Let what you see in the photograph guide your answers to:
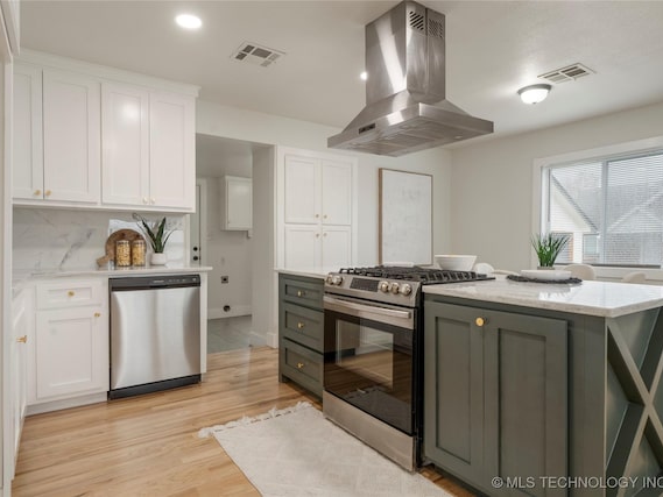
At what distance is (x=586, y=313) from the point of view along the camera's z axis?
1.32 m

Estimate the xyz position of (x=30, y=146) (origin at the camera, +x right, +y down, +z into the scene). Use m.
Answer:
(-2.08, -0.71, 2.79)

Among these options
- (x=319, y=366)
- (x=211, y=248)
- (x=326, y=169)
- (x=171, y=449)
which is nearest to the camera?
(x=171, y=449)

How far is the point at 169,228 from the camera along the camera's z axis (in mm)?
3652

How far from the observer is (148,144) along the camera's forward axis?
3.22 metres

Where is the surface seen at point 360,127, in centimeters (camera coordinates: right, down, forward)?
(18, -75, 249)

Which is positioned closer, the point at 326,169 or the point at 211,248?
the point at 326,169

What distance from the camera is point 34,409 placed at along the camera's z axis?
266 cm

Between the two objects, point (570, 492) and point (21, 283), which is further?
point (21, 283)

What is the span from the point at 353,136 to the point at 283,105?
5.39 feet

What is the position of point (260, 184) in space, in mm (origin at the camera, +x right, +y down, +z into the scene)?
(-785, -706, 4435)

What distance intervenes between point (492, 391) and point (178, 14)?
2608 millimetres

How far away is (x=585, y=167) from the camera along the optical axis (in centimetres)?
443

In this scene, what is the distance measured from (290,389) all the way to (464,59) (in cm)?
280

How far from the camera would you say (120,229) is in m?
3.42

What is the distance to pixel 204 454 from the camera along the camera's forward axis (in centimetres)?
215

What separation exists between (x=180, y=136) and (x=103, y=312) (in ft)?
4.99

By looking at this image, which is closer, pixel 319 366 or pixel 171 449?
pixel 171 449

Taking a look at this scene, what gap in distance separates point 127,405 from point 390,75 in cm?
280

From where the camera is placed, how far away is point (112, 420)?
2568 mm

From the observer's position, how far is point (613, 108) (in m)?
3.95

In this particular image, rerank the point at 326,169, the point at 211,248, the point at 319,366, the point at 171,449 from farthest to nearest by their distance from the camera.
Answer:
1. the point at 211,248
2. the point at 326,169
3. the point at 319,366
4. the point at 171,449

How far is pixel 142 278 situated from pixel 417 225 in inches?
140
